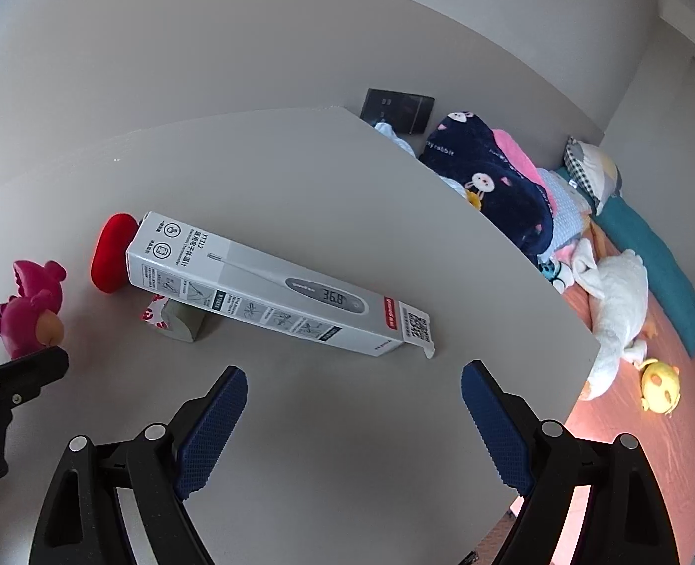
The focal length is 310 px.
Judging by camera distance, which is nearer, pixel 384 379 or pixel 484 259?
pixel 384 379

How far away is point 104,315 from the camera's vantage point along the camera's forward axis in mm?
144

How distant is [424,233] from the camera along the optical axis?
10.39 inches

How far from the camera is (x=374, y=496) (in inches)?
4.87

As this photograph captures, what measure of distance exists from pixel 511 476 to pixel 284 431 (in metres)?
0.108

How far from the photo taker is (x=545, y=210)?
0.443 metres

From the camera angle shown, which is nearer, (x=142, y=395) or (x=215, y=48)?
(x=142, y=395)

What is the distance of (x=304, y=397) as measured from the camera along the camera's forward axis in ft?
0.493

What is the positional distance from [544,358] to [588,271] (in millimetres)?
775

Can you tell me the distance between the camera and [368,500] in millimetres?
122

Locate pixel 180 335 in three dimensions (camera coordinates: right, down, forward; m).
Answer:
(-0.090, 0.028, 0.144)

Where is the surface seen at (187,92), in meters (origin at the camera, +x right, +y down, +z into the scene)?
(-0.201, -0.238, 0.289)

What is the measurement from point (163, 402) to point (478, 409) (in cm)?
14.5

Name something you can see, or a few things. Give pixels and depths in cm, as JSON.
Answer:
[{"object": "thermometer box", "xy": [274, 290], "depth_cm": 13.3}]

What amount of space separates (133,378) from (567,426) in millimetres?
800

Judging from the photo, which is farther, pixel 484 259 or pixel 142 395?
pixel 484 259

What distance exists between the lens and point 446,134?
0.508 meters

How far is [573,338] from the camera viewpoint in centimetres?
22.9
